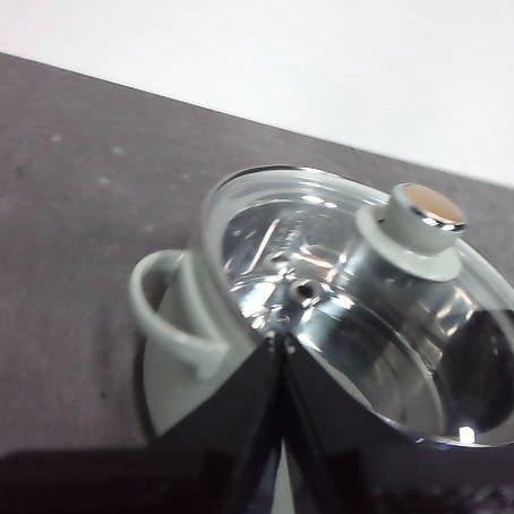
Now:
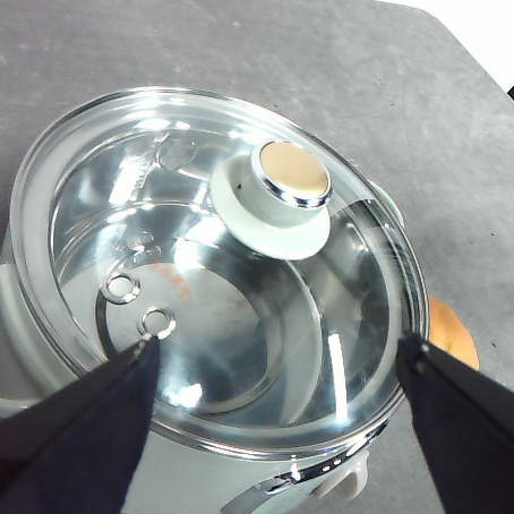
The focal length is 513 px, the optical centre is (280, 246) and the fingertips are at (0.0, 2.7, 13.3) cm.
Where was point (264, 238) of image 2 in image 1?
[402, 259]
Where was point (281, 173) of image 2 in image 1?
[423, 204]
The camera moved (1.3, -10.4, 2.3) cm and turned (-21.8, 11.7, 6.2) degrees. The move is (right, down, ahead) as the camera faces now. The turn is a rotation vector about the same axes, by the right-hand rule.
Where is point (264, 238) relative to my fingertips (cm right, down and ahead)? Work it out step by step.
In image 1: (402, 259)
Lens distortion: small
Without the rotation = (402, 259) rotated by (21.8, -11.7, -6.2) degrees = (288, 49)
Disparity in y = 49 - 238 = -189 px
Pixels from centre = 49 - 246 = -197 px
Depth = (focal length * move down - pixels from centre * move ahead) / disparity = (513 * (-10.4) - (-197) * 2.3) / (-189) = (-5335.2 - (-453.1)) / (-189) = -4882.1 / (-189) = 25.8 cm
Right of the camera = (x - centre x) * depth / focal length = (264 - 280) * 25.8 / 513 = -0.8 cm
Down from the camera = (y - centre y) * depth / focal length = (238 - 246) * 25.8 / 513 = -0.4 cm
Offset = (right, down, depth) - fingertips = (-0.8, -0.4, 25.8) - (0.0, 2.7, 13.3) = (-0.8, -3.1, 12.5) cm
Between the fingers? no
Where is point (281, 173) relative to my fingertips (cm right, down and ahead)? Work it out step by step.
In image 1: (423, 204)
Lens distortion: small
Without the rotation = (423, 204) rotated by (21.8, -11.7, -6.2) degrees = (307, -16)
Disparity in y = -16 - 173 = -189 px
Pixels from centre = -16 - 246 = -262 px
Depth = (focal length * move down - pixels from centre * move ahead) / disparity = (513 * (-10.4) - (-262) * 2.3) / (-189) = (-5335.2 - (-602.6)) / (-189) = -4732.6 / (-189) = 25.0 cm
Right of the camera = (x - centre x) * depth / focal length = (281 - 280) * 25.0 / 513 = 0.0 cm
Down from the camera = (y - centre y) * depth / focal length = (173 - 246) * 25.0 / 513 = -3.6 cm
Offset = (right, down, depth) - fingertips = (0.0, -3.6, 25.0) - (0.0, 2.7, 13.3) = (0.0, -6.3, 11.7) cm
Between the fingers? no
